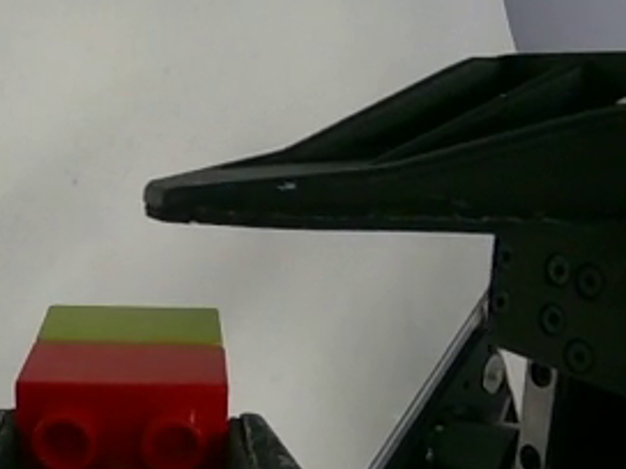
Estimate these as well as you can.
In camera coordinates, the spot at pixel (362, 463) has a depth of 58.3 cm.
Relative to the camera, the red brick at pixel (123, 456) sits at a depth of 12.8 cm.
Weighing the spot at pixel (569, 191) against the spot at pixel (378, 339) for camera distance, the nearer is the spot at pixel (569, 191).
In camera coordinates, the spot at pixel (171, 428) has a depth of 12.8 cm.
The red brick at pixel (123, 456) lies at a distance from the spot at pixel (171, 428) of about 0.8 cm.
